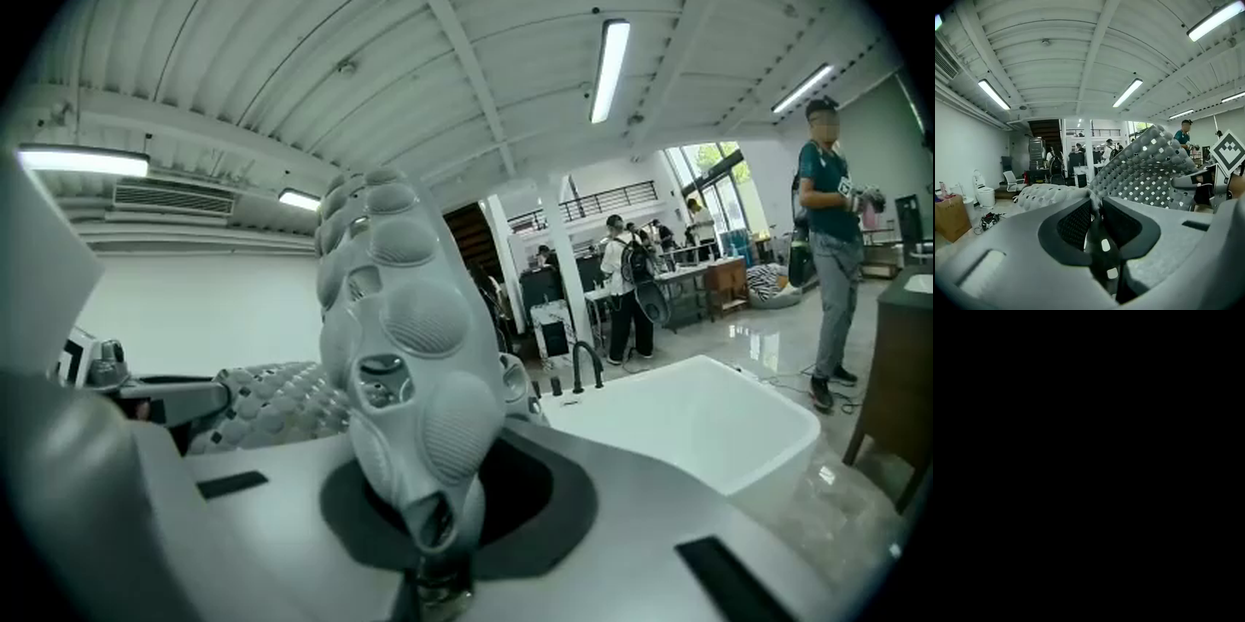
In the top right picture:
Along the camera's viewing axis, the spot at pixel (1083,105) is 2.9 meters out.
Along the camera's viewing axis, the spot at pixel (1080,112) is 3.2 meters out.
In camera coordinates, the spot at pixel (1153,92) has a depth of 1.8 meters.
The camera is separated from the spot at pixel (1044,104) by 2.5 meters.
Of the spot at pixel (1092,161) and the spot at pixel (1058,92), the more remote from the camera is the spot at pixel (1092,161).
